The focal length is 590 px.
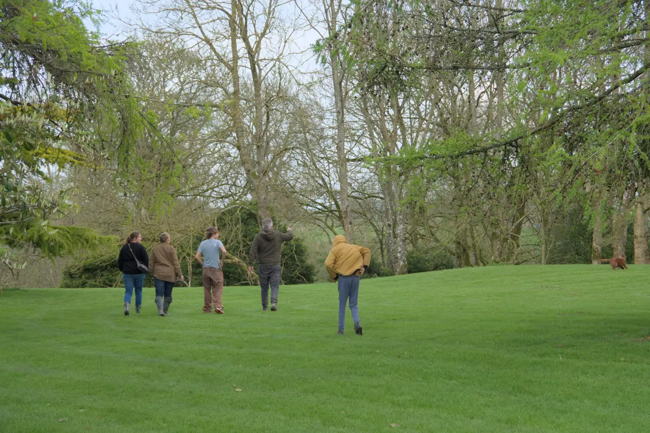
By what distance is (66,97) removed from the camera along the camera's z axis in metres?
8.91

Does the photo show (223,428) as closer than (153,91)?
Yes

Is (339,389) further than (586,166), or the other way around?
(586,166)

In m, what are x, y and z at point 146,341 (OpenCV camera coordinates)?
(-3.14, 2.20, 10.41)

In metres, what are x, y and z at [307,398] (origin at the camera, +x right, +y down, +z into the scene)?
(-0.19, 1.98, 6.40)

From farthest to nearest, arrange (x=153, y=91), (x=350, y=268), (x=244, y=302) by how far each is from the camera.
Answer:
(x=153, y=91)
(x=244, y=302)
(x=350, y=268)

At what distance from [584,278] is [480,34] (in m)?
11.9

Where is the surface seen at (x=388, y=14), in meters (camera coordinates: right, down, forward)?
(1.06, -3.38, 9.82)

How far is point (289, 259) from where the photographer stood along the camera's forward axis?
1182 inches

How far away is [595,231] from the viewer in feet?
86.7

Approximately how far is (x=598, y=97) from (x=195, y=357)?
7069 mm

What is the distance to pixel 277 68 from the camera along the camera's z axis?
2586 centimetres

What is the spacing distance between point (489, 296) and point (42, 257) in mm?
13600

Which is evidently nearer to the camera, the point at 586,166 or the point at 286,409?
the point at 286,409

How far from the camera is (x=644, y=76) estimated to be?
29.8 feet

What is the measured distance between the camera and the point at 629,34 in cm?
799

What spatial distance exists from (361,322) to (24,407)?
7206 millimetres

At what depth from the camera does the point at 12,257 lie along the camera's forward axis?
14125 millimetres

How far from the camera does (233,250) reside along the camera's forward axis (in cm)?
2797

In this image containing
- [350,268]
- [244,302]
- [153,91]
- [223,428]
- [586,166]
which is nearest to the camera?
[223,428]

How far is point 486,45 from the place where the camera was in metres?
10.0

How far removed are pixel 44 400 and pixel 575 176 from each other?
7309mm

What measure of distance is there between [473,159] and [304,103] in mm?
19382
